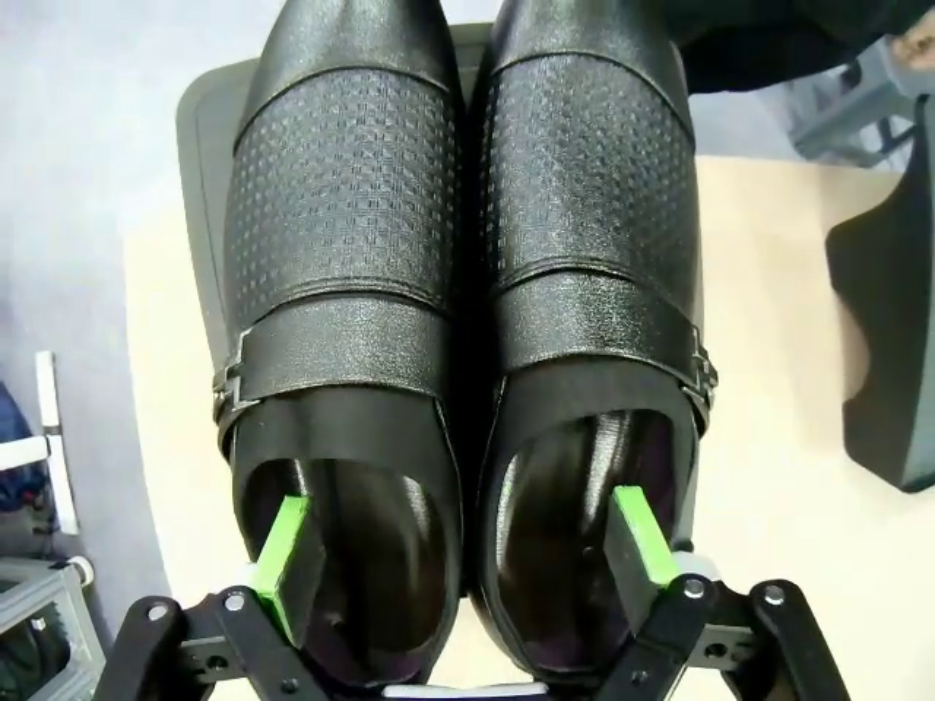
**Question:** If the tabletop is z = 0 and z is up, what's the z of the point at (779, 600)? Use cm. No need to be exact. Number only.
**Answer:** 22

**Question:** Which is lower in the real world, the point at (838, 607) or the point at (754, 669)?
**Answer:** point at (838, 607)

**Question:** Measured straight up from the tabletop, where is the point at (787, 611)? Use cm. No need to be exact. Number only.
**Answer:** 22

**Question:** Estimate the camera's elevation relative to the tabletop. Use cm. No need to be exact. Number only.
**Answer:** 30

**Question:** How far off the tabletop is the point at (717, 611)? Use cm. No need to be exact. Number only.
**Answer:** 21

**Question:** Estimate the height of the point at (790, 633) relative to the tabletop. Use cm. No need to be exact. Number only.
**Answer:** 23

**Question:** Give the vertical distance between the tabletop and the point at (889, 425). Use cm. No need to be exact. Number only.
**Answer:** 5

